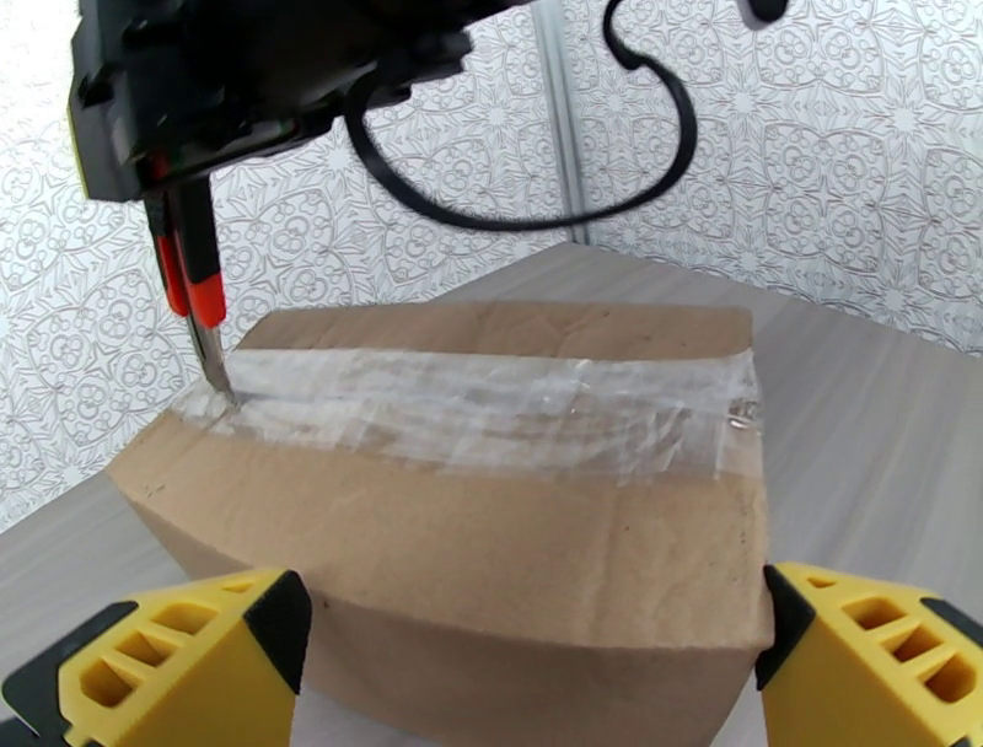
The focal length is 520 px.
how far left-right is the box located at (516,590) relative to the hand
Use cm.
Left 0.2 centimetres.

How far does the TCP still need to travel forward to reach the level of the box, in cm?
0.6 centimetres.

